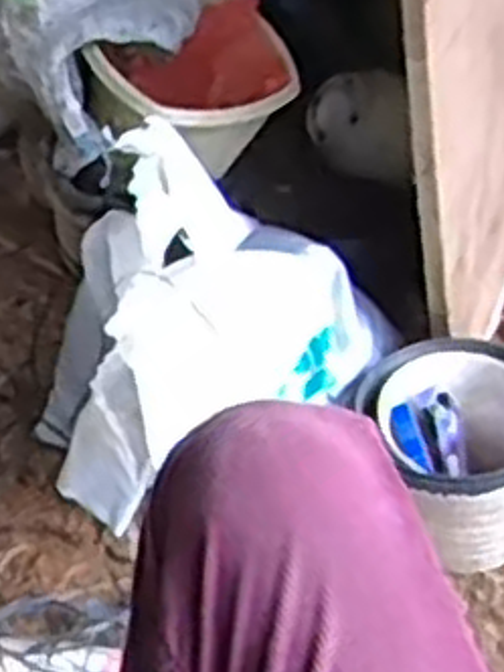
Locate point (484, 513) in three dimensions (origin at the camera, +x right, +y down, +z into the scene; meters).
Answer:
(0.189, 0.142, 0.994)

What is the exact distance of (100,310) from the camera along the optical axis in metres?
1.073

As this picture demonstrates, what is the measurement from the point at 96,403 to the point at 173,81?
1.348 ft

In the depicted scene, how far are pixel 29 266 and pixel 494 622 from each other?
71.8 centimetres

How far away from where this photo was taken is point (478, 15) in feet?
3.579

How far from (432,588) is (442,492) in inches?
19.40

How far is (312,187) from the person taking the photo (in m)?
1.444

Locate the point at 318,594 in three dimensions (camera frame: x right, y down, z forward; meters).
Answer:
(0.025, 0.097, 0.467)

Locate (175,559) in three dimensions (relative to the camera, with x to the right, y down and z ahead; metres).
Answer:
(-0.031, 0.088, 0.490)

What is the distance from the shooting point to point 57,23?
45.13 inches

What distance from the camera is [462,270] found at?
111.1 centimetres

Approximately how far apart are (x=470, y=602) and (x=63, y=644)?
0.343 metres

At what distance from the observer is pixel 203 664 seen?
0.473 metres

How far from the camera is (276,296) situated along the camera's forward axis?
1064mm

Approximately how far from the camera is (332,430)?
19.83 inches

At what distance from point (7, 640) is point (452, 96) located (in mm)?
594

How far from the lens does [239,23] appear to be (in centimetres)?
128.3

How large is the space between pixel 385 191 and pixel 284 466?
0.973 metres
